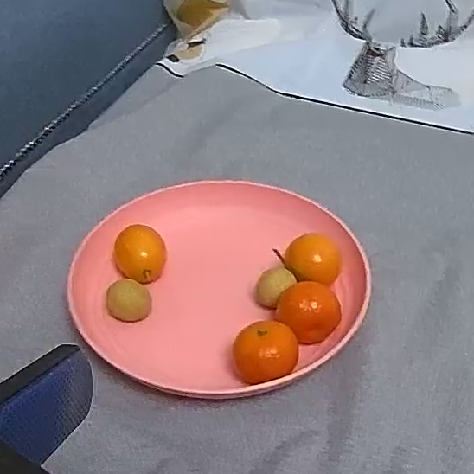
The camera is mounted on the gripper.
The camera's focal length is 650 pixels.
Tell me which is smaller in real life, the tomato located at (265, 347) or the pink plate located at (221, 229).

tomato

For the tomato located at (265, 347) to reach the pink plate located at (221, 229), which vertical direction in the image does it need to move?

up

